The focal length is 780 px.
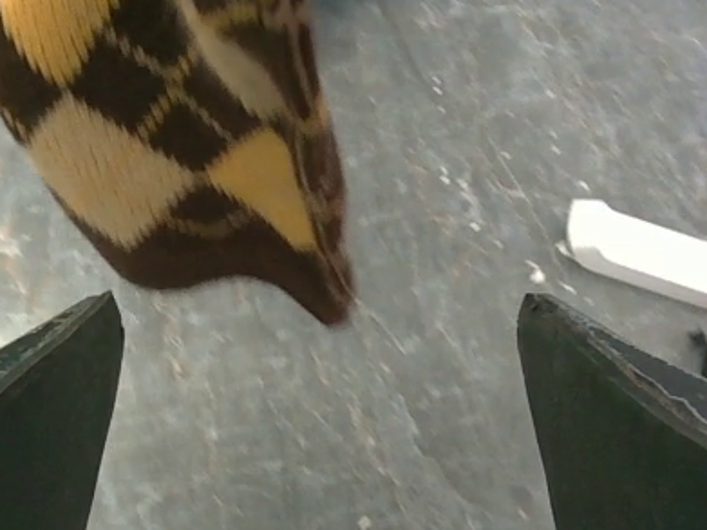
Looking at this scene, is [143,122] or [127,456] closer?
[143,122]

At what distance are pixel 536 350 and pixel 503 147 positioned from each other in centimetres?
32.9

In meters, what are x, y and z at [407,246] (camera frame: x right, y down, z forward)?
(0.028, -0.010, 0.412)

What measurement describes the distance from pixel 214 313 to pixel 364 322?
74 millimetres

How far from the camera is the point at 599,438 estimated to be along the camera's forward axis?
0.350ft

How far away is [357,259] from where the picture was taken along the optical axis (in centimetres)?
40.3

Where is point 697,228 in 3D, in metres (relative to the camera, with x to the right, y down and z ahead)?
(0.199, -0.021, 0.459)

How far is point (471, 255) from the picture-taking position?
16.47 inches

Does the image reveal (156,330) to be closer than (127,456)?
No

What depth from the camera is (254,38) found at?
103mm

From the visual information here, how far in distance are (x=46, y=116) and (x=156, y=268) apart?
4.1cm

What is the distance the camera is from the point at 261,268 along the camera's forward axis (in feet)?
0.495

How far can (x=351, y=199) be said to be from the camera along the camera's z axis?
416 mm

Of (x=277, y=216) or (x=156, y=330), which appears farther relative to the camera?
(x=156, y=330)

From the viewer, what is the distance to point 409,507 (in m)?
0.358

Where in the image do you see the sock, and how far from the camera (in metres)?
(161, 56), 0.109 metres

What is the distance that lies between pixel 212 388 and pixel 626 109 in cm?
30.6

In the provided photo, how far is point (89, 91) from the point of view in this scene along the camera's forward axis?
114 millimetres
